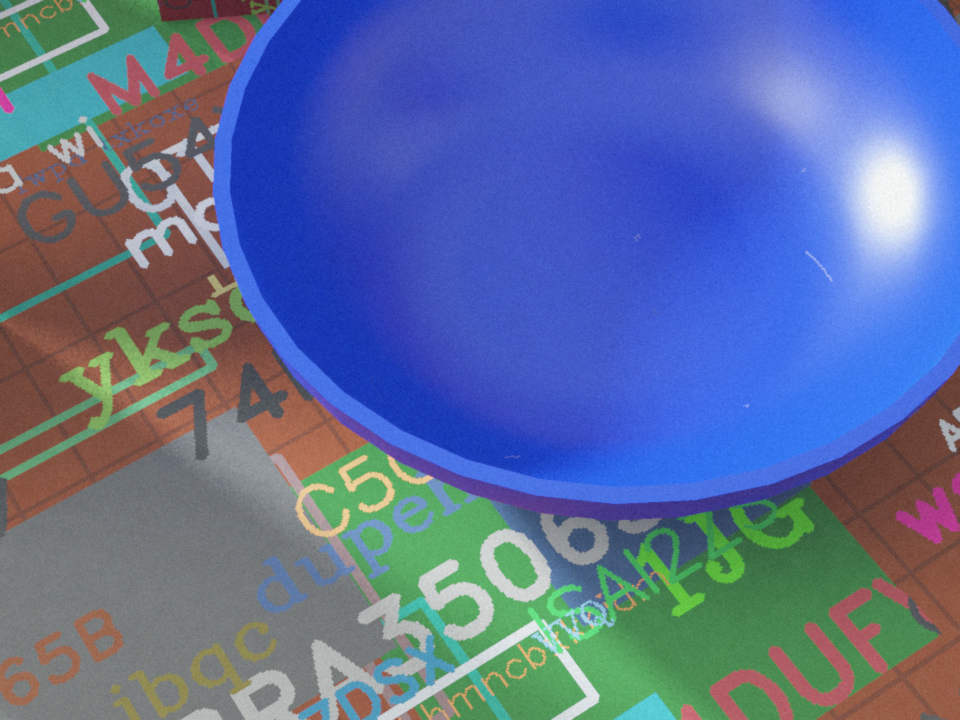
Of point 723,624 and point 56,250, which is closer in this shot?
point 723,624

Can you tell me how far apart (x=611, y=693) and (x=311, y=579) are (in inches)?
2.25

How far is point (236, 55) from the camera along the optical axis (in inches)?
14.85

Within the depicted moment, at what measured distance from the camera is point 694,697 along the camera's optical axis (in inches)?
11.68

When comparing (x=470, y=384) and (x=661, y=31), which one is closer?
(x=470, y=384)

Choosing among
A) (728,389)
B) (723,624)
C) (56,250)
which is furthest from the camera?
(56,250)

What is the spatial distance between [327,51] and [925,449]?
138mm

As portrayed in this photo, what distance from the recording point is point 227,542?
1.029 feet

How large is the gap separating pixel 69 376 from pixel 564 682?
0.113 m

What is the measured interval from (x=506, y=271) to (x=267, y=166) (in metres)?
0.051

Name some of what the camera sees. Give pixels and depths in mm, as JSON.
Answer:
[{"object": "bowl", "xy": [603, 236], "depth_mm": 344}]

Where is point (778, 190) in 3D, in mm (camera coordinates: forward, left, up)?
(350, -60, 34)

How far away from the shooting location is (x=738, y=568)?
31.0cm

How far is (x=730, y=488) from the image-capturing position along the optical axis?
273 mm

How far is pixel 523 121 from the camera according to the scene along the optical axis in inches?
14.19

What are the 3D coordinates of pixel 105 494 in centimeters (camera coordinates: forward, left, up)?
(31.9, 6.9, -2.5)

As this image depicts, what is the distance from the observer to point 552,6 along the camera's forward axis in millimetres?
361

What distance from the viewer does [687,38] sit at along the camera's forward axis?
0.360 meters
